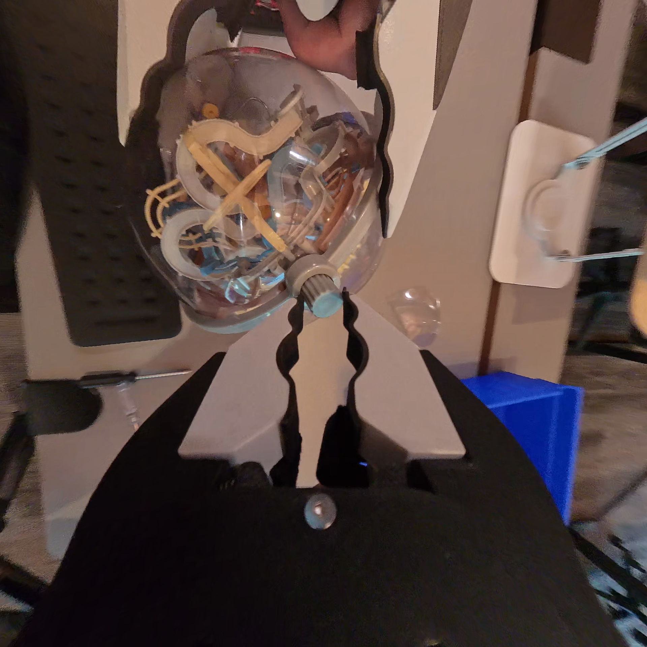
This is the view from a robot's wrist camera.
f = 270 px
camera to the spot at pixel <599, 108> longer than camera to the spot at pixel <379, 333>? (Y/N)
=> Y.
quick check: the spot at pixel <45, 564> or the spot at pixel <112, 311> closer to cam? Use a full sentence.
=> Checking the spot at pixel <45, 564> against the spot at pixel <112, 311>, the one with less depth is the spot at pixel <112, 311>.
Find the distance between the spot at pixel <576, 270> and the spot at pixel <112, 311>. Use a full sentence.
=> The estimated distance from the spot at pixel <112, 311> to the spot at pixel <576, 270> is 66.8 centimetres.
depth of the spot at pixel <576, 270>
Use a full sentence.
=> The spot at pixel <576, 270> sits 45.6 centimetres from the camera.
